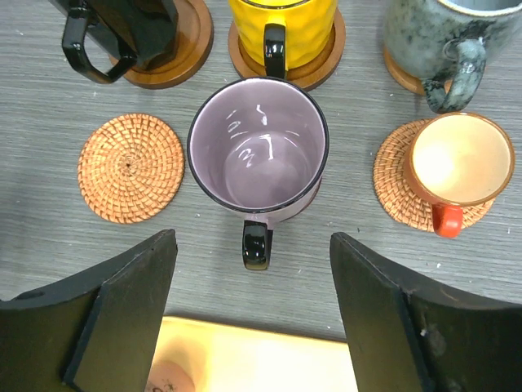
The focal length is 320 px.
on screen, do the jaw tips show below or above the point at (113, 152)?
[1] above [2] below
[2]
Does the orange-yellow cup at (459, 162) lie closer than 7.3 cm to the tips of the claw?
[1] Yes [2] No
[2]
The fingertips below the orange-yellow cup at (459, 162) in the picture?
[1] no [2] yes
[2]
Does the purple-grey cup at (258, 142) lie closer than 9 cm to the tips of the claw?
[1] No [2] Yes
[1]
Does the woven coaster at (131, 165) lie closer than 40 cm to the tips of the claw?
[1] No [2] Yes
[2]
